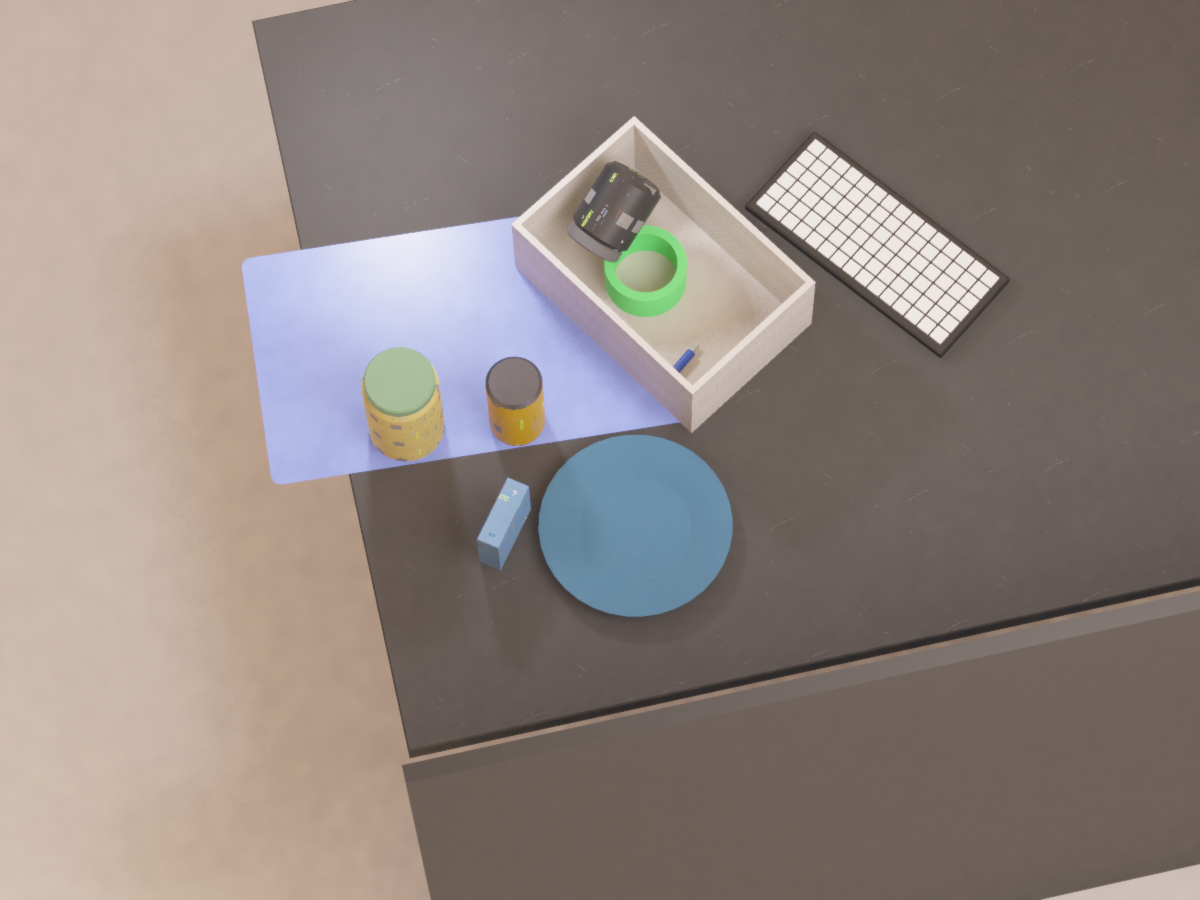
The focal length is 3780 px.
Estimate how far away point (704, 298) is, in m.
4.496
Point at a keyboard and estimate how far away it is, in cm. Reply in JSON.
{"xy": [877, 244], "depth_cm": 450.3}
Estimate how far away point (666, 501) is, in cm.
440.1
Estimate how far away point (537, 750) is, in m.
3.947
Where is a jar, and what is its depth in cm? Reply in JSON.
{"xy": [613, 211], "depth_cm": 439.1}
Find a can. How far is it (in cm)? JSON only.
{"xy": [515, 401], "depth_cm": 432.2}
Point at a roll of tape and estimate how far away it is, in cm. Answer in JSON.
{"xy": [658, 297], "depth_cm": 444.5}
